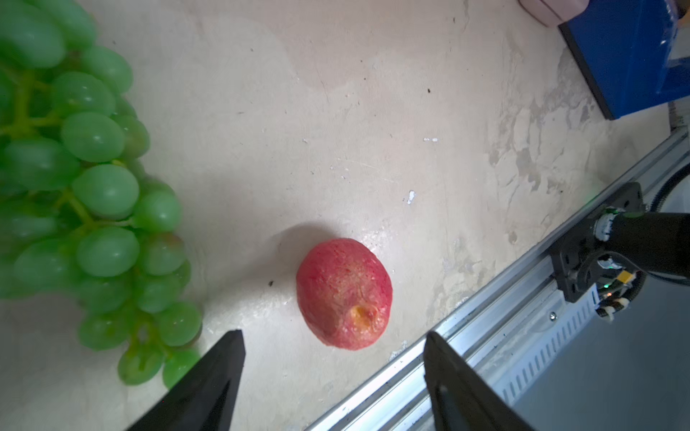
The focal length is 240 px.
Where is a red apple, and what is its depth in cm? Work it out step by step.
Pixel: (343, 280)
Edge pixels: (297, 294), (392, 294)
Span in pixels = 392 - 297 = 95 px
True span ≈ 5.4 cm
Distance from the camera = focal length · true span / span in pixels = 240 · 5.4 / 95 = 13.6 cm
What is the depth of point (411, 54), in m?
0.196
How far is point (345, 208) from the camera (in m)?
0.178
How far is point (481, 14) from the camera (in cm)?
22.3
